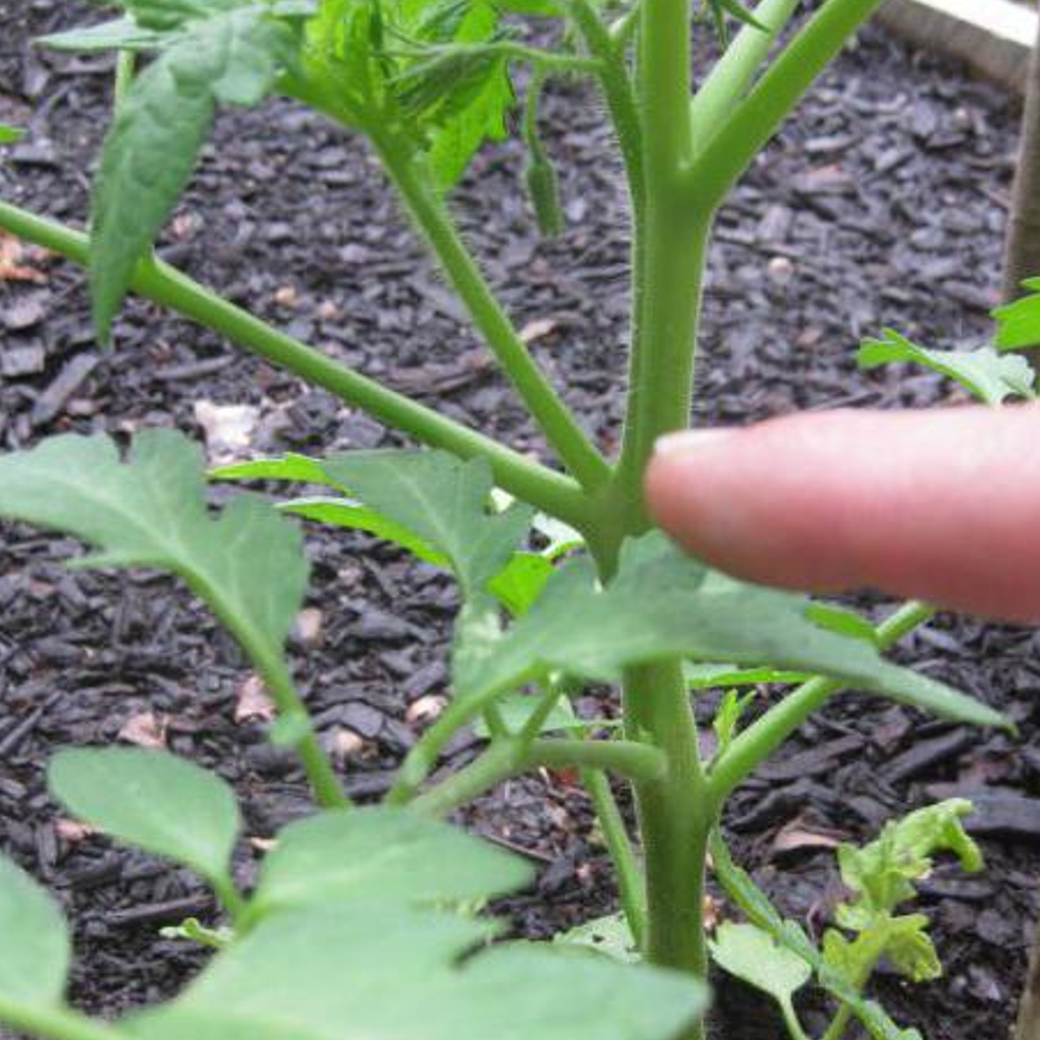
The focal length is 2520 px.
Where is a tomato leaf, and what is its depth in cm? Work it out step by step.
Pixel: (409, 1008)
Opposite edges: (137, 1018), (699, 1008)
Size in the image = sqrt((699 - 137)^2 + (1018 - 1008)^2) = 562 px
Real size: about 3.2 cm
Depth = focal length * real size / size in the image = 2520 * 3.2 / 562 = 14.3 cm
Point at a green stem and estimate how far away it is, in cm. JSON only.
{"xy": [672, 845], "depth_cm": 22.7}
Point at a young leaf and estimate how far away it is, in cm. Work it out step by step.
Pixel: (686, 630)
Opposite edges: (455, 662), (1004, 722)
Size in the image = sqrt((1004 - 455)^2 + (722 - 662)^2) = 552 px
Real size: about 3.8 cm
Depth = focal length * real size / size in the image = 2520 * 3.8 / 552 = 17.3 cm
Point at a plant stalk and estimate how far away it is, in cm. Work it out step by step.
Pixel: (490, 319)
Opposite edges: (379, 139), (596, 485)
Size in the image = sqrt((596 - 379)^2 + (485 - 139)^2) = 408 px
Real size: about 3.5 cm
Depth = focal length * real size / size in the image = 2520 * 3.5 / 408 = 21.6 cm
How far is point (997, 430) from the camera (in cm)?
16.7
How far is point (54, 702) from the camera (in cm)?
33.6
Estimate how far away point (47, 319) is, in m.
0.420
